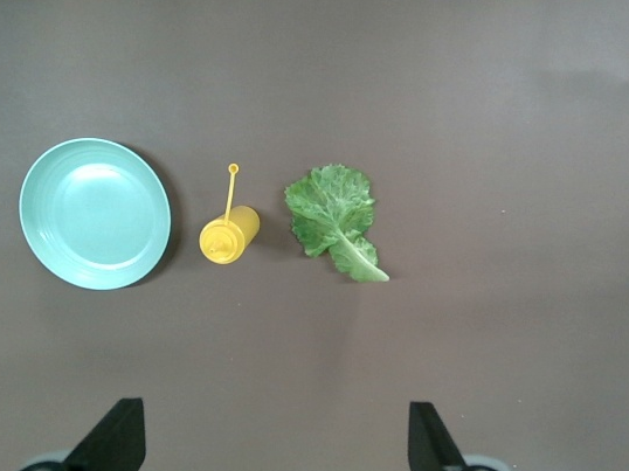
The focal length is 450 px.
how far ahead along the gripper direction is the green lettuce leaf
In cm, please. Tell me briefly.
About 43.6 cm.
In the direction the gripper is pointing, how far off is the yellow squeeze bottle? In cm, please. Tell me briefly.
Close to 30.5 cm.
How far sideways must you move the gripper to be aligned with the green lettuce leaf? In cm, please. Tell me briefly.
Just about 3.9 cm to the right.
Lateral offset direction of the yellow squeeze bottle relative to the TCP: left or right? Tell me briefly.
Left, as far as I can tell.
